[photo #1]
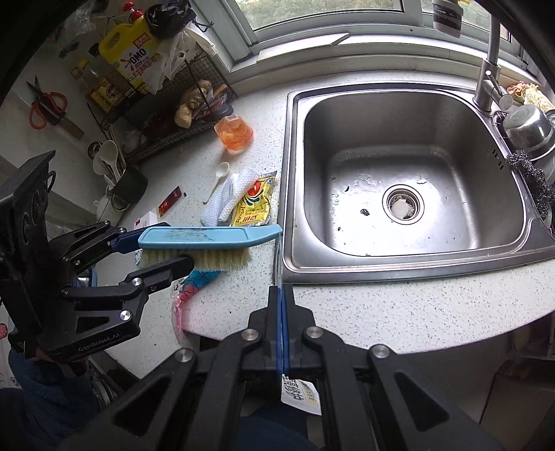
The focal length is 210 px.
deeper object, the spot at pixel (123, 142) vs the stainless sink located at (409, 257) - the spot at pixel (123, 142)
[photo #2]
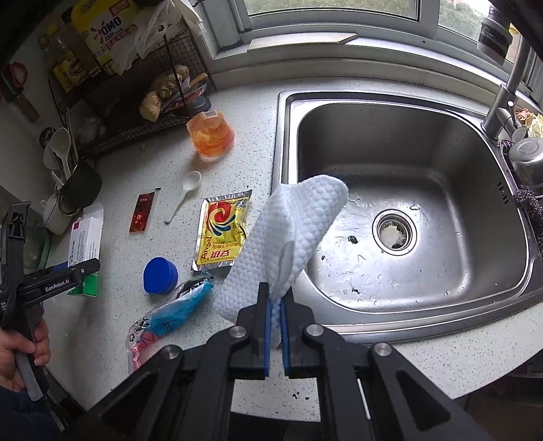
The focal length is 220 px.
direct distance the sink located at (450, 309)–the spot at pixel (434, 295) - 20.3 cm
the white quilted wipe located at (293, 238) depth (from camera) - 11.2 cm
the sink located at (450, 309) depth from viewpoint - 15.2 cm
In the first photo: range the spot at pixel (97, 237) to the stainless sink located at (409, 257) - 31.3 cm
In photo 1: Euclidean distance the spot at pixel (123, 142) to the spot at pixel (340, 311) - 65.7 cm
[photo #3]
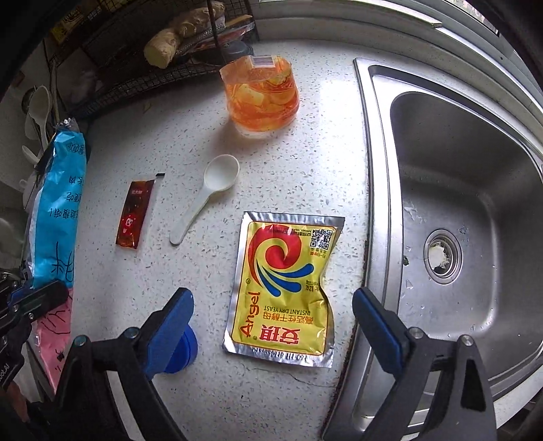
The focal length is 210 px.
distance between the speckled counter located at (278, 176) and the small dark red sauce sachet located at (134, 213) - 13.3 cm
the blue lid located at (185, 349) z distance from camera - 10.7 cm
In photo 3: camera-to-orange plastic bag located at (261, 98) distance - 12.2 cm
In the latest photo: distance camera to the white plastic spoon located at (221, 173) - 14.7 cm
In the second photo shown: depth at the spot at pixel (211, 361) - 5.9 cm
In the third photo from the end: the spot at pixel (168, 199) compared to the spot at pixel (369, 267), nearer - the spot at pixel (369, 267)
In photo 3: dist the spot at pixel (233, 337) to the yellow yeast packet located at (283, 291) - 4.4 cm
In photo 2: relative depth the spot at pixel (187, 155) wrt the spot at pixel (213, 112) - 4.8 cm
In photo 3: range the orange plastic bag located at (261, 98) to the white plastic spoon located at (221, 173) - 6.3 cm
